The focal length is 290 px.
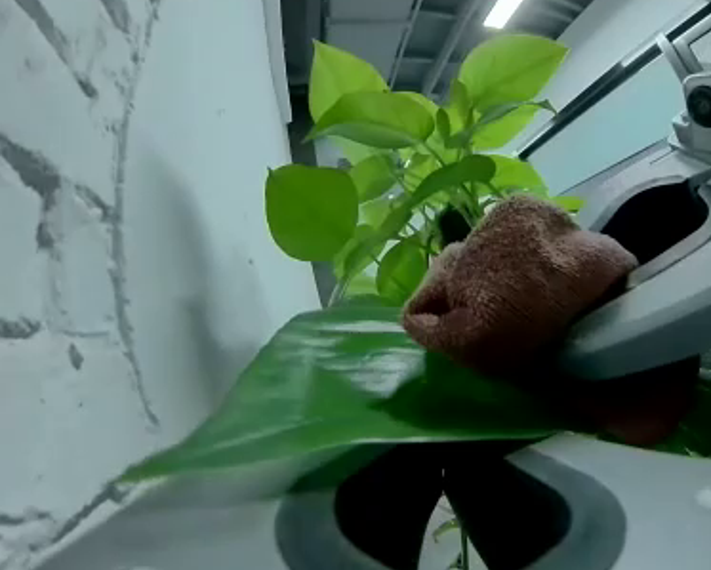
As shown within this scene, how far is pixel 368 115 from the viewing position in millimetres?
279

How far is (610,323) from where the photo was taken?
0.064 metres

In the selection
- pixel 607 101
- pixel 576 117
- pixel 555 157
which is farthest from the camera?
pixel 555 157

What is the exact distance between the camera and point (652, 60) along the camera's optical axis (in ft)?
3.435

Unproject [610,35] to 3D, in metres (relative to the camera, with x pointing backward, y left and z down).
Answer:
(-1.268, -1.963, -2.162)

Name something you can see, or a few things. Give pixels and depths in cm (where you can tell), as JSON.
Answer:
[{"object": "big leaf", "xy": [330, 401]}, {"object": "brown cloth", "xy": [509, 294], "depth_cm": 6.4}]

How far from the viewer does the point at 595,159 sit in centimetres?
193.0

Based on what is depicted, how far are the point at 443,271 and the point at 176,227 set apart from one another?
233 millimetres

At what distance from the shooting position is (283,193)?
0.865 feet

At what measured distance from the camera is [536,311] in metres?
0.065

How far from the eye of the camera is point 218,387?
9.46 inches

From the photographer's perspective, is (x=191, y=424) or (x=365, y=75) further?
(x=365, y=75)

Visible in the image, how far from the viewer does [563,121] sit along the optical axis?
2129 mm

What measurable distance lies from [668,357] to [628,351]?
15 millimetres

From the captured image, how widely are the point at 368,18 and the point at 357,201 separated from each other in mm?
2012

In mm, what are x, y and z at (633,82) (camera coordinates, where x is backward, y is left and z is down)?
(-1290, -2134, -1701)

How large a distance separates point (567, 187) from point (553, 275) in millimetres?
3315

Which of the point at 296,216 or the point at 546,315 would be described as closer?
the point at 546,315
